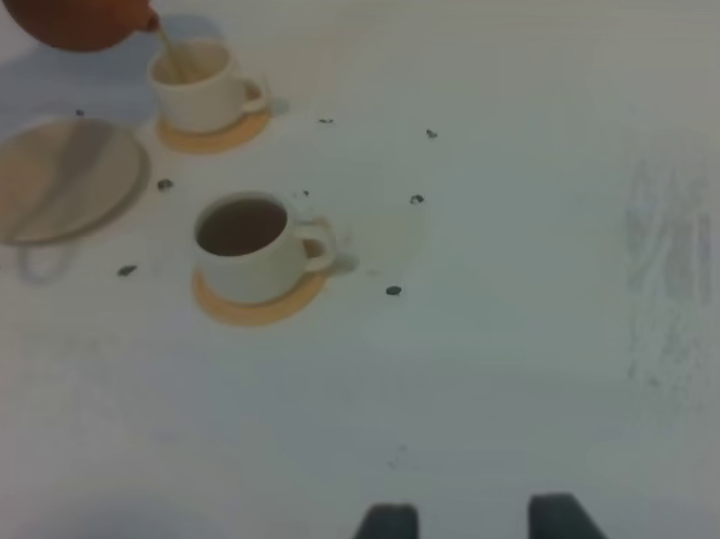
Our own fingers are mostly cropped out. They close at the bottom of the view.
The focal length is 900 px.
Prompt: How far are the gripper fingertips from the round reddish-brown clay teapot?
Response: 43.5 cm.

